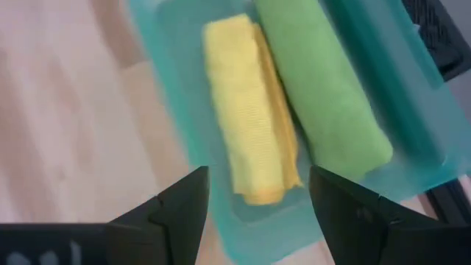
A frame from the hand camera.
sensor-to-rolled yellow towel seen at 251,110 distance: 193 millimeters
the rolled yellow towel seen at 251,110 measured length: 157 millimeters
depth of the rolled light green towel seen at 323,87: 192 millimeters
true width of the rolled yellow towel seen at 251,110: 61 millimeters
